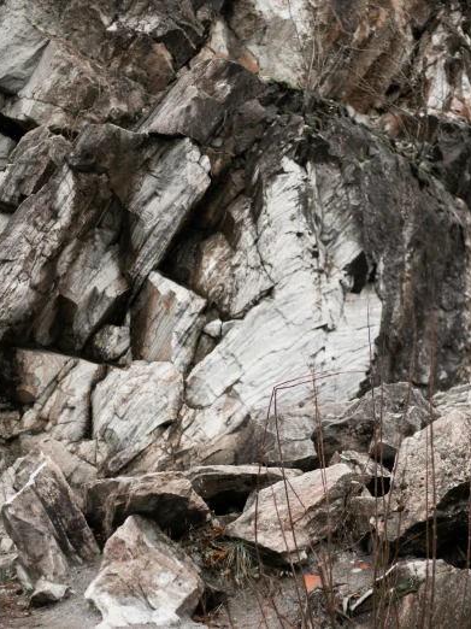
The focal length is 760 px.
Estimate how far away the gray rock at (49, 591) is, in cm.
541.4
